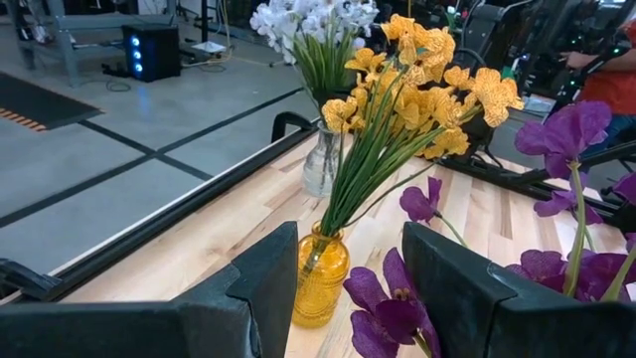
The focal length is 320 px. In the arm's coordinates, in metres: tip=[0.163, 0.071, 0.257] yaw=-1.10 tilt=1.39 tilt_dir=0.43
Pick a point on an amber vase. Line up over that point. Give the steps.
Amber vase: pixel (320, 283)
Where the gripper would land: below the picture
Offset right in the picture ≈ 0.026 m
Offset up in the picture ≈ 0.154 m
Picture right, in the arm's axes = (cos(yaw), sin(yaw)) = (cos(-1.10), sin(-1.10)) = (0.454, -0.891)
Picture up, in the arm's axes = (-sin(yaw), cos(yaw)) = (0.891, 0.454)
Move = offset right × picture right + offset up × picture up = 0.026 × (0.454, -0.891) + 0.154 × (0.891, 0.454) = (0.149, 0.047) m
New position = tip + move = (0.163, 0.071) + (0.149, 0.047) = (0.312, 0.118) m
Length of the move = √(0.149² + 0.047²) = 0.156 m
Lined up before moving (within 0.02 m)? 0.156 ≥ 0.02, so no
